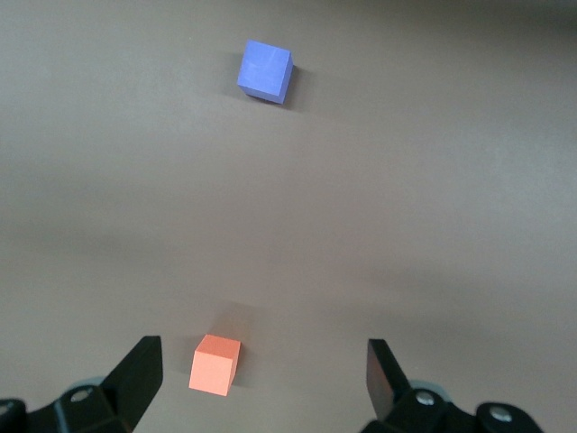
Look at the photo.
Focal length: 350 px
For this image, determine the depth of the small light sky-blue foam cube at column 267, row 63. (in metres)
Close to 0.462 metres.
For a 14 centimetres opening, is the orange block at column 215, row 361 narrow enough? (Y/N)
Y.
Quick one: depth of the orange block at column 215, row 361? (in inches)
The camera is 20.9 inches from the orange block at column 215, row 361.
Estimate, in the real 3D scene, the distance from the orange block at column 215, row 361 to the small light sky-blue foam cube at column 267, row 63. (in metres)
0.438 metres or so.
